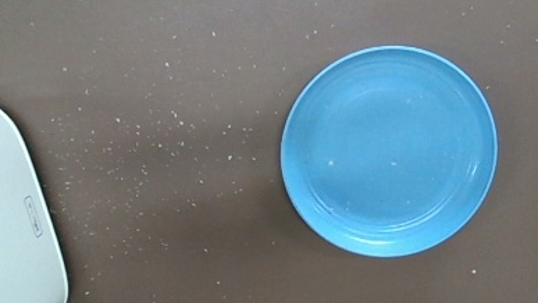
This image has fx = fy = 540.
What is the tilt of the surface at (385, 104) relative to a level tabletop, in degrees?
3°

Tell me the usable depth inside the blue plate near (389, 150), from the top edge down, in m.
0.017 metres

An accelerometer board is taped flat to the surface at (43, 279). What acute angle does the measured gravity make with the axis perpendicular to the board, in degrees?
89°

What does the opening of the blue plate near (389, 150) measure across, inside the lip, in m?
0.186 metres

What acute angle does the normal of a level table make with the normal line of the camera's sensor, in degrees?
13°

